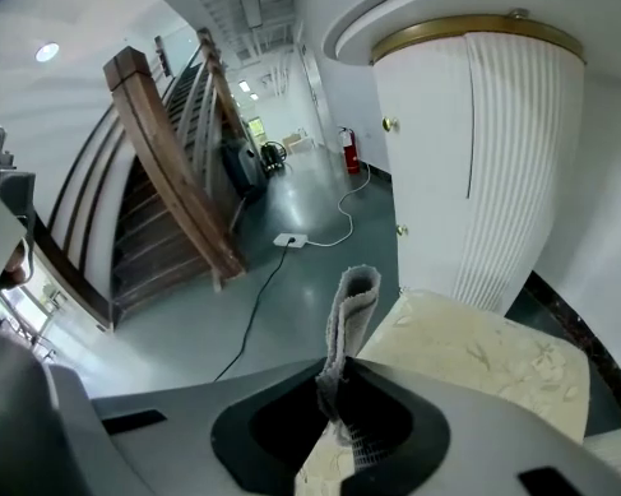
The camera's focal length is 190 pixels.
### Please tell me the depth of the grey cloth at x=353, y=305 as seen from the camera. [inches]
Close to 4.2 inches.

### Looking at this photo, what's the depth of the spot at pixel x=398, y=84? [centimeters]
22.3 centimeters or so.

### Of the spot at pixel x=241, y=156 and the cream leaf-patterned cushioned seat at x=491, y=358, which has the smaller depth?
The cream leaf-patterned cushioned seat at x=491, y=358 is closer to the camera.

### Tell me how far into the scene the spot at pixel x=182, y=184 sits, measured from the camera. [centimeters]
Estimated at 81.6 centimeters.

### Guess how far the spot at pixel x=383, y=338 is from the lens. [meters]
0.174 meters from the camera.

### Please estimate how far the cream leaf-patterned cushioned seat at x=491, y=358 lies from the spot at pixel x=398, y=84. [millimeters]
About 370 millimeters, straight-line.

